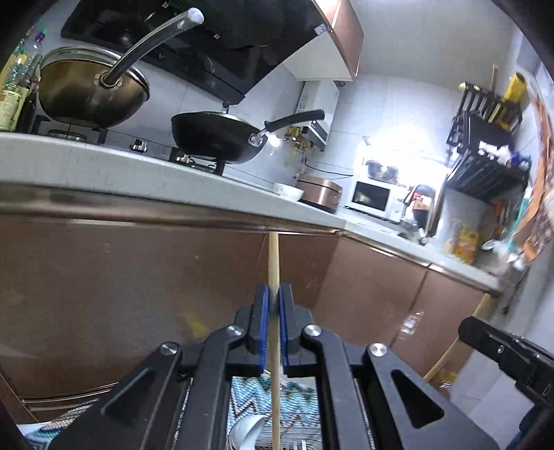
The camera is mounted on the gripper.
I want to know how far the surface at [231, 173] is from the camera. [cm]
Approx. 106.3 centimetres.
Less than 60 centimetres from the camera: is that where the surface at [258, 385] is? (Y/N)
Y.
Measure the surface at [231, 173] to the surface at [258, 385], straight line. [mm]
Approx. 969 millimetres.
